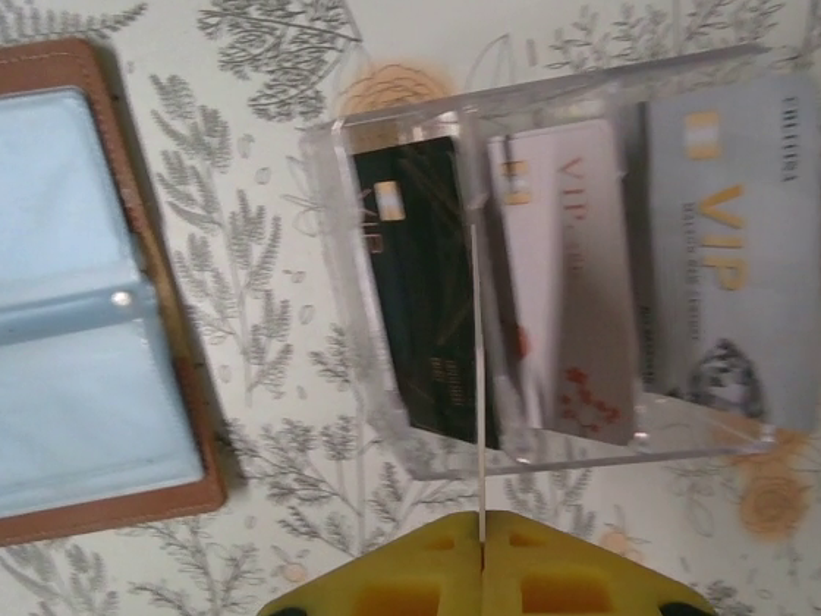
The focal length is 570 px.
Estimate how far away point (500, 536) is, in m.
0.081
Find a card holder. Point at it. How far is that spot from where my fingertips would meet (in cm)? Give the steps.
Where the fingertips would meet: at (480, 540), depth ≈ 9.3 cm
Card holder: at (106, 426), depth ≈ 18.7 cm
Forward = object depth - fingertip depth = 18.7 - 9.3 = 9.4 cm
Right of the fingertips ≈ -12.2 cm
Down from the fingertips ≈ -0.1 cm
Straight-line distance = sqrt(forward^2 + right^2 + down^2) = sqrt(9.4^2 + (-12.2)^2 + (-0.1)^2) = 15.4 cm
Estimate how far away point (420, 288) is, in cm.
16.7
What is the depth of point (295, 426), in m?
0.210
